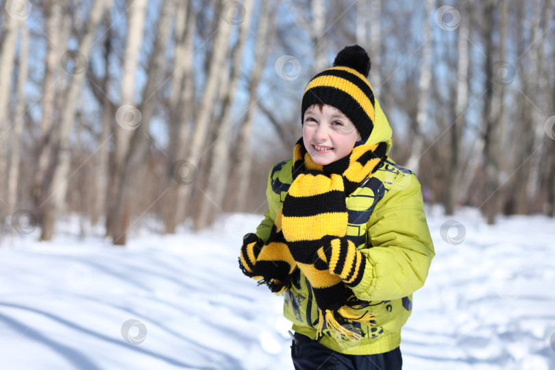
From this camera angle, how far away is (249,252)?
1.78 metres

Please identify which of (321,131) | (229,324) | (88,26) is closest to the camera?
(321,131)

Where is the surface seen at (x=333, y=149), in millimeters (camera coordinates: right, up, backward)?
(209, 135, -1639)

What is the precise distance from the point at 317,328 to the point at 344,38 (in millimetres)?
14376

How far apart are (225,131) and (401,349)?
21.7ft

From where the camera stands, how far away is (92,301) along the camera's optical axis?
324 centimetres

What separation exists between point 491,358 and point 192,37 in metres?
9.10

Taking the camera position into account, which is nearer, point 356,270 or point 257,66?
point 356,270

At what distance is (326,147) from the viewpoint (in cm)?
163

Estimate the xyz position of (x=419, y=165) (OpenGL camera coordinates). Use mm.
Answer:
(6114, 840, -18812)

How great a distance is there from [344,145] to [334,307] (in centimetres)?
59

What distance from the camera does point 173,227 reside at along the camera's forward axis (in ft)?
27.6

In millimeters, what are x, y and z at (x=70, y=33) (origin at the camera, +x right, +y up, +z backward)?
(-4553, 3345, -9641)

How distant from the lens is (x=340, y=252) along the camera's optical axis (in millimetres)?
1354

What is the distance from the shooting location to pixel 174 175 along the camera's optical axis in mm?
8531

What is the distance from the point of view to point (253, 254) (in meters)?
1.78

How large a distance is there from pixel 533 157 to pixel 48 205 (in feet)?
56.6

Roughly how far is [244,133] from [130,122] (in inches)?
188

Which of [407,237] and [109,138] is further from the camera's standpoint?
[109,138]

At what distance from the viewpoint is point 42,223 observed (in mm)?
6621

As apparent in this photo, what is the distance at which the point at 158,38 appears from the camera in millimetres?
6809

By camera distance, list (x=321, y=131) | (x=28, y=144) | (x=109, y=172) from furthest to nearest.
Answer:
(x=28, y=144) → (x=109, y=172) → (x=321, y=131)

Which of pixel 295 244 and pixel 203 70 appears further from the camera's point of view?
pixel 203 70
